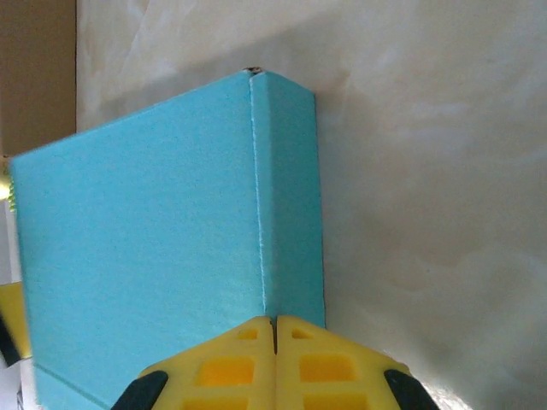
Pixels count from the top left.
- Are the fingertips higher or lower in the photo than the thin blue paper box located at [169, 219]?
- Lower.
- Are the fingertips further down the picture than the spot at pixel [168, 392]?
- No.
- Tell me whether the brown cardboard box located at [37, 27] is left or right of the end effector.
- Left.
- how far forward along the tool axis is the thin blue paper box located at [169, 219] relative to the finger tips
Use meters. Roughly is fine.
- Approximately 0.03 meters.
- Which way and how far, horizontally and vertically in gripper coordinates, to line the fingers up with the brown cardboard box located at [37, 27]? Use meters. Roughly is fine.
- Left 0.18 meters and up 0.09 meters.
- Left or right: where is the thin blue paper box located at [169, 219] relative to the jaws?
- Left.
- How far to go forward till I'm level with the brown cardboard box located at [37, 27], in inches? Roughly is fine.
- Approximately 9 inches.
